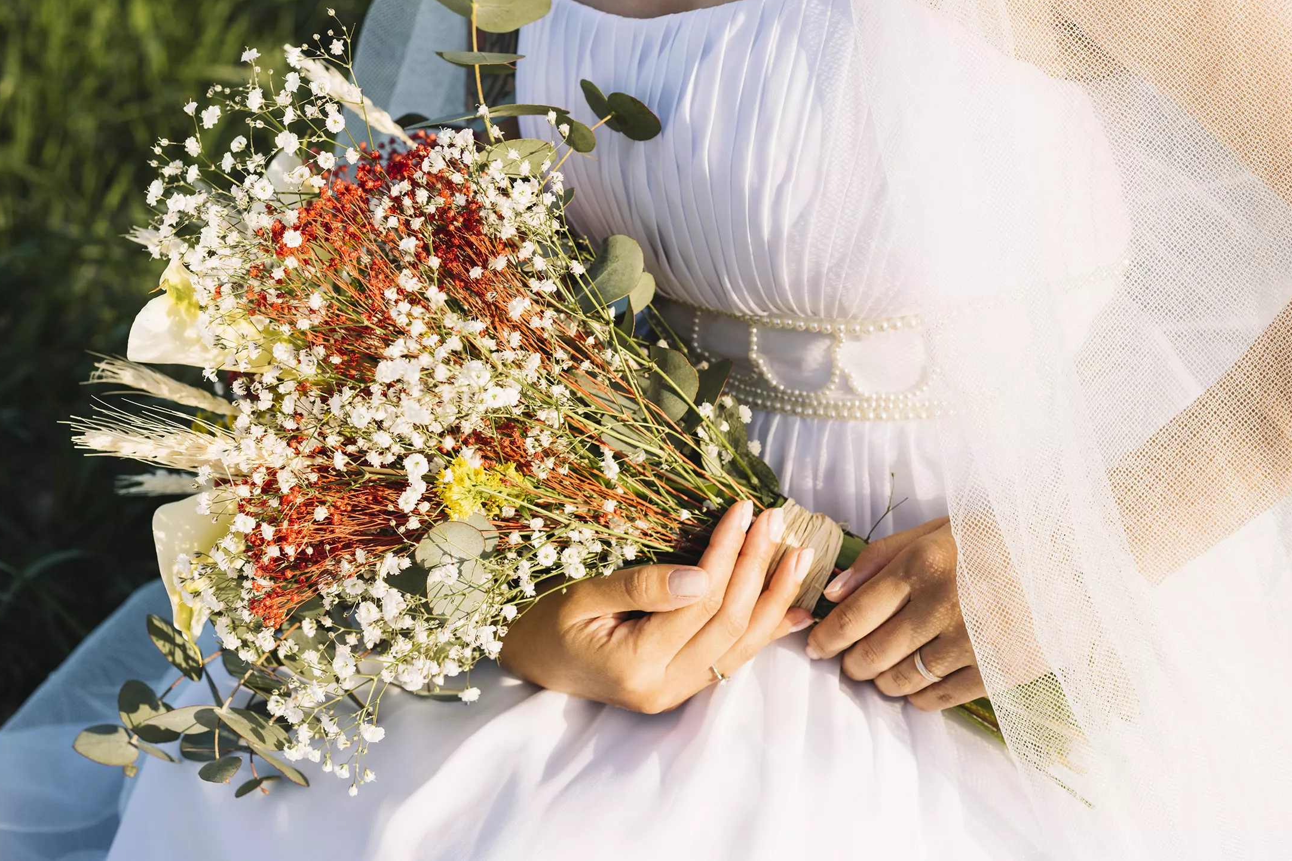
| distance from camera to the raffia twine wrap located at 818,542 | 0.938 meters |
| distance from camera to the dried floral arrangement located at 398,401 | 0.851 meters |
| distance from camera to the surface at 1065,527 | 0.860 meters |
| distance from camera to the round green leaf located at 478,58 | 0.939 meters |
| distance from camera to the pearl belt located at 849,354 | 0.983 meters |
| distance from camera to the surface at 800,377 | 1.004 meters |
